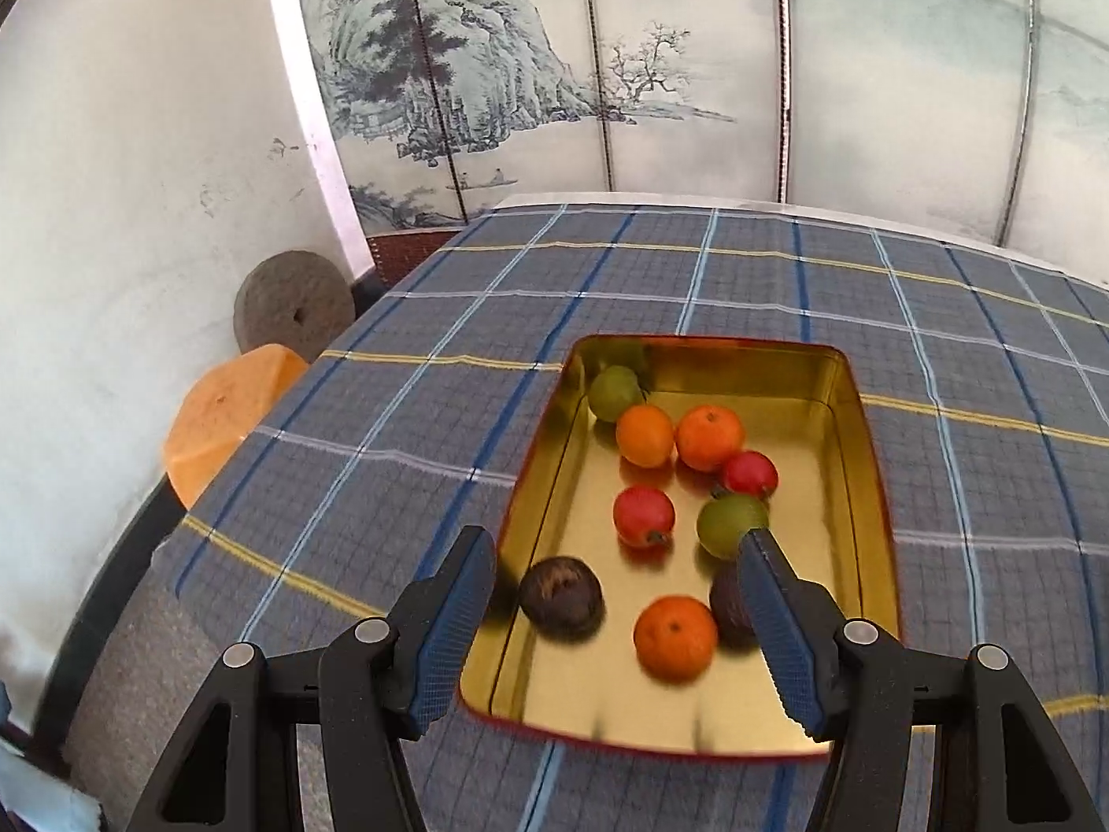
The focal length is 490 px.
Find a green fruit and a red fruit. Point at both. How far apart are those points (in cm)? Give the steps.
Green fruit: at (730, 523), depth ≈ 22.4 cm
Red fruit: at (645, 515), depth ≈ 23.8 cm
Offset in the image plane ≈ 4.1 cm
Depth offset = 23.8 − 22.4 = 1.4 cm
Distance = √(offset in the image plane² + depth offset²) = √(4.1² + 1.4²) = 4.3 cm
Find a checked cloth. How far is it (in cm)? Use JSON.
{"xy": [335, 489], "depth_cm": 30.2}
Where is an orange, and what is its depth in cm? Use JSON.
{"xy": [676, 638], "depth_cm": 18.8}
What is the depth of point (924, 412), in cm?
30.1
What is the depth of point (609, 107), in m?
1.028
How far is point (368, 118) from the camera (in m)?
1.200
